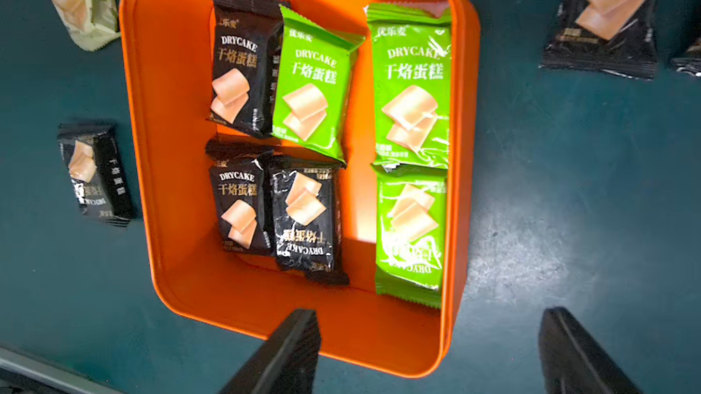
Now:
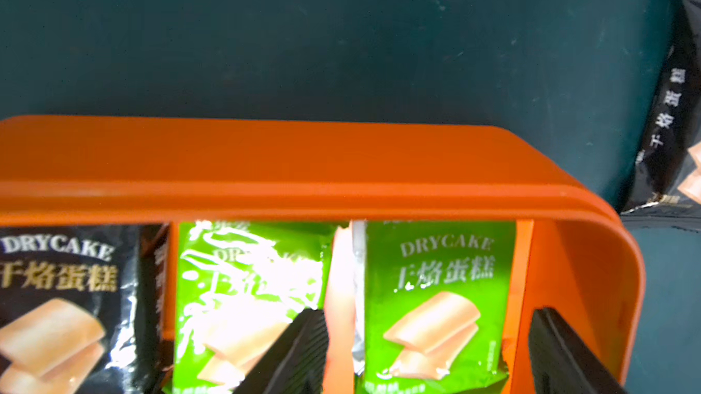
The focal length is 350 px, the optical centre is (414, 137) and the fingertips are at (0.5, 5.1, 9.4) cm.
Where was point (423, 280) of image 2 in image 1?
[401, 75]
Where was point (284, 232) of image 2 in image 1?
[327, 47]
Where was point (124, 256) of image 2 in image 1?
[260, 50]
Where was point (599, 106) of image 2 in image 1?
out of view
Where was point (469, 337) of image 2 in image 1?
[431, 125]
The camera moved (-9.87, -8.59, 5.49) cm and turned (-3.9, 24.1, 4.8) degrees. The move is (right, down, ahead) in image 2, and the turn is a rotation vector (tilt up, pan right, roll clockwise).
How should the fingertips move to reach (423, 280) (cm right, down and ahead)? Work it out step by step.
Same point in image 1: (401, 75)
Lens distortion: small
Without the rotation = (401, 75) rotated by (3.9, -24.1, -4.8) degrees = (233, 49)
Parallax in y = 49 - 280 = -231 px
Pixels from centre = 49 - 137 = -88 px
Depth = (focal length × move down - pixels from centre × move ahead) / parallax = (350 × (-8.59) - (-88) × 5.49) / (-231) = (-3006.5 - (-483.12)) / (-231) = -2523.38 / (-231) = 10.9 cm
Right of the camera ≈ 0.3 cm
Down from the camera ≈ 4.2 cm
Offset = (right, down, depth) - fingertips = (0.3, 4.2, 10.9) - (0.5, 5.1, 9.4) = (-0.2, -0.9, 1.5) cm
Would closing now pinch that exact spot? no
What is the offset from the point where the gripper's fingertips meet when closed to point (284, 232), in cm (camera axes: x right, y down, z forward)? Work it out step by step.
Same point in image 1: (327, 47)
Lens distortion: small
Without the rotation = (327, 47) rotated by (3.9, -24.1, -4.8) degrees = (124, 12)
Parallax in y = 12 - 232 = -220 px
Pixels from centre = 12 - 137 = -125 px
Depth = (focal length × move down - pixels from centre × move ahead) / parallax = (350 × (-8.59) - (-125) × 5.49) / (-220) = (-3006.5 - (-686.25)) / (-220) = -2320.25 / (-220) = 10.5 cm
Right of the camera = (x - centre x) × depth / focal length = (284 - 414) × 10.5 / 350 = -3.9 cm
Down from the camera = (y - centre y) × depth / focal length = (232 - 137) × 10.5 / 350 = 2.9 cm
Offset = (right, down, depth) - fingertips = (-3.9, 2.9, 10.5) - (0.5, 5.1, 9.4) = (-4.4, -2.2, 1.1) cm
Would closing now pinch that exact spot? no
